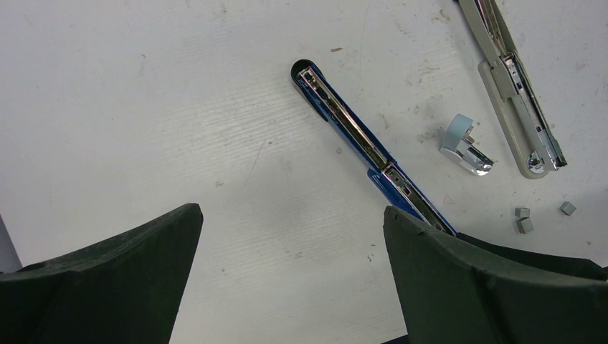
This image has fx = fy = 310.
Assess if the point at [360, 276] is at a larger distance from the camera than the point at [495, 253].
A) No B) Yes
B) Yes
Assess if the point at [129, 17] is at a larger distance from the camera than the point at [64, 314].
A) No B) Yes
B) Yes
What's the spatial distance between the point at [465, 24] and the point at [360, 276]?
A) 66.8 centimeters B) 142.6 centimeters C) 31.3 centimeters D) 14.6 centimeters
C) 31.3 centimeters
